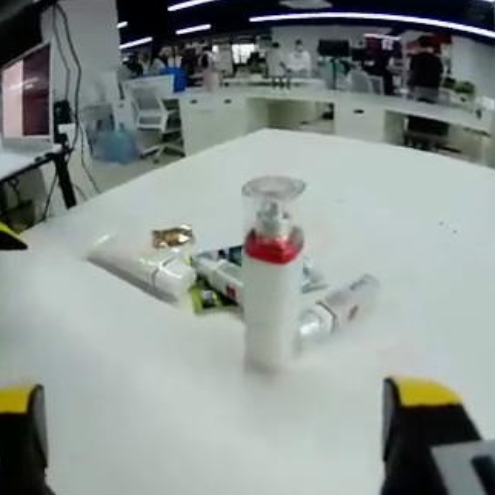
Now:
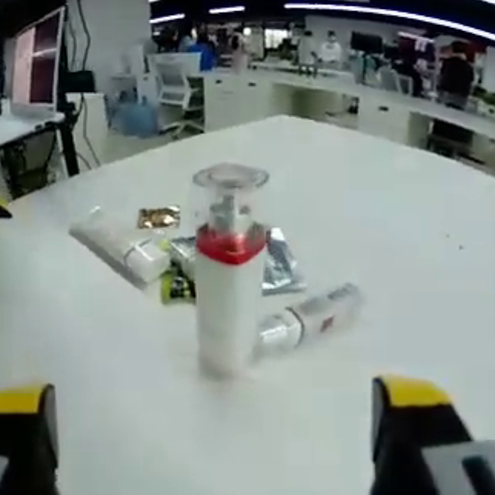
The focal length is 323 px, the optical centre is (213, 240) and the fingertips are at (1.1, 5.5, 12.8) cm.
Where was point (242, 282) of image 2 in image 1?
[287, 280]
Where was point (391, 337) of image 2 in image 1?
[410, 318]
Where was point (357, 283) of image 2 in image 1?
[373, 273]
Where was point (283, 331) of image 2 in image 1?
[317, 324]
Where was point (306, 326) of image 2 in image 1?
[336, 317]
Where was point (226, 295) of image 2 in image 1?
[272, 294]
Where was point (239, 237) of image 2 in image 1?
[283, 239]
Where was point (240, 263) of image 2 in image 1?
[286, 262]
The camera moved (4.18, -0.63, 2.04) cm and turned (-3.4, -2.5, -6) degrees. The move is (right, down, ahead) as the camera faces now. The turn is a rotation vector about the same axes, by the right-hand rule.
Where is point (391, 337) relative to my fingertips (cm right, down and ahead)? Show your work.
Match in image 1: (410, 318)
Lens distortion: too large to triangulate
Depth by eye: about 27.4 cm
Right of the camera: about 17.5 cm
Down from the camera: about 9.6 cm
Offset = (right, down, depth) - fingertips = (17.5, 9.6, 27.4) - (1.1, 5.5, 12.8) = (16.4, 4.1, 14.6) cm
Between the fingers? no
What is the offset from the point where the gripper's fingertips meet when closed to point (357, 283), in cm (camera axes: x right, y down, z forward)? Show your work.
Match in image 1: (373, 273)
Lens distortion: too large to triangulate
Depth by eye: about 34.5 cm
Right of the camera: about 16.6 cm
Down from the camera: about 5.0 cm
Offset = (right, down, depth) - fingertips = (16.6, 5.0, 34.5) - (1.1, 5.5, 12.8) = (15.5, -0.5, 21.7) cm
Between the fingers? no
